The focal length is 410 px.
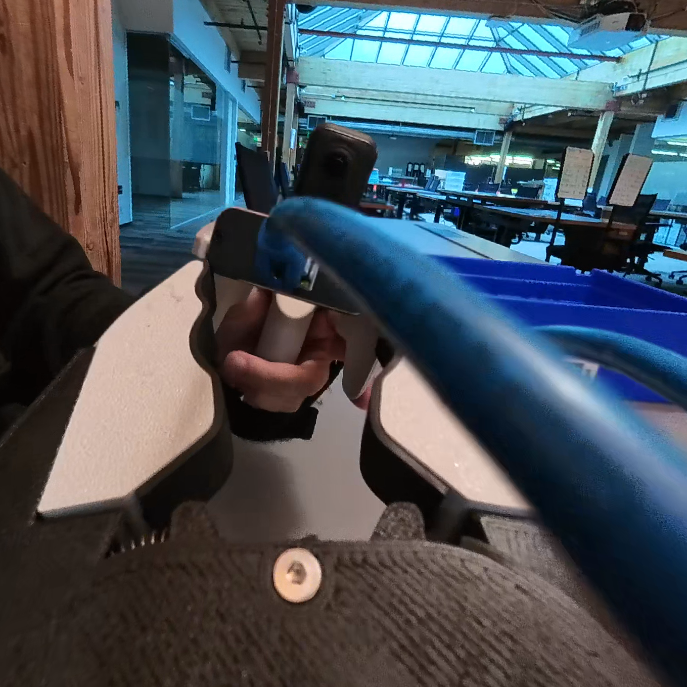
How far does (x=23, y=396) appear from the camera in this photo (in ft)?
1.081

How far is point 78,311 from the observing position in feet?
1.190

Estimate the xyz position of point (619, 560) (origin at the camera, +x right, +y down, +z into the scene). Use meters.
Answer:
(0.024, 0.018, 0.042)

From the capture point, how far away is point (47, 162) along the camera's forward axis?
2.048 ft

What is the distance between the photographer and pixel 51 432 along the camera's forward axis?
69 millimetres

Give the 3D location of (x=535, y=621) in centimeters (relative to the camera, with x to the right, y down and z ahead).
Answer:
(2.1, 3.0, 5.4)

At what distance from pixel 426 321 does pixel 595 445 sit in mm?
18

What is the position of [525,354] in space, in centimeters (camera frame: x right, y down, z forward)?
(1.7, 0.0, 4.2)

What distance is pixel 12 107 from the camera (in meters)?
0.583

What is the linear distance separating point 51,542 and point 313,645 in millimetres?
38

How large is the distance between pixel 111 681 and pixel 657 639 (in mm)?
52

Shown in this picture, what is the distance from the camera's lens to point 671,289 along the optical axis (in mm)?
4597

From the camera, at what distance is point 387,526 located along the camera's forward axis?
0.210ft

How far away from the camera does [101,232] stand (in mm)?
762

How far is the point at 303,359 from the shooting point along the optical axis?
24.3cm
